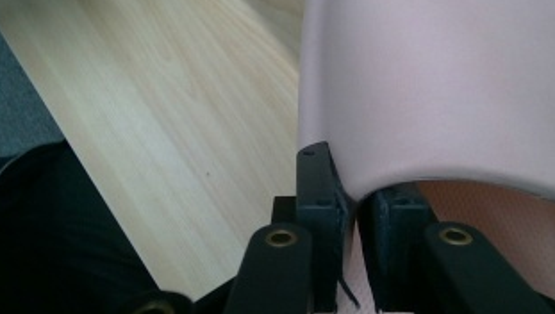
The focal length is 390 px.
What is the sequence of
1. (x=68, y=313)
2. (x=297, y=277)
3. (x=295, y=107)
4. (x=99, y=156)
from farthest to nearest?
(x=68, y=313) > (x=99, y=156) > (x=295, y=107) > (x=297, y=277)

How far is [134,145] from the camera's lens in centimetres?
38.2

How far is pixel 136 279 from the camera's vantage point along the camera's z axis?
429mm

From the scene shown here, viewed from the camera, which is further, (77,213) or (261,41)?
(77,213)

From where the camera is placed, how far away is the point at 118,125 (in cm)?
38.8

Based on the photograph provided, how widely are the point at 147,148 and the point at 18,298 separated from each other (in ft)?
0.692

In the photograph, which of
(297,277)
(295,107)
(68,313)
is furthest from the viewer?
(68,313)

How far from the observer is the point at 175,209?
1.203 ft

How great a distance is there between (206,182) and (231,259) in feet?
0.239

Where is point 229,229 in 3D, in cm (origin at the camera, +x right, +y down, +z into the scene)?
(-4.2, 6.5, 35.5)

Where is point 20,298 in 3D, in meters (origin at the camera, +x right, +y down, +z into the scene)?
(-0.260, 0.144, 0.422)

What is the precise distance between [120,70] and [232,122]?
128 millimetres

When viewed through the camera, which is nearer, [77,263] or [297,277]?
[297,277]

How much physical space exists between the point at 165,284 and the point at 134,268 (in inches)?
3.50

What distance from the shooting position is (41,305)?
424 mm

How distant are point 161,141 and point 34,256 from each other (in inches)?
8.21

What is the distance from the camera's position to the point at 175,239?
0.363 m

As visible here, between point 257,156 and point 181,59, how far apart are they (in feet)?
0.407

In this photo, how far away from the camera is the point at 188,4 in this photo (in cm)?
39.3

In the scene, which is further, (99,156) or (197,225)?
(99,156)

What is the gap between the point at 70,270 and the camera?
0.441 meters

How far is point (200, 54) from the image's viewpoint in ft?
1.257

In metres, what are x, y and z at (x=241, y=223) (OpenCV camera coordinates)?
(-0.031, 0.060, 0.354)
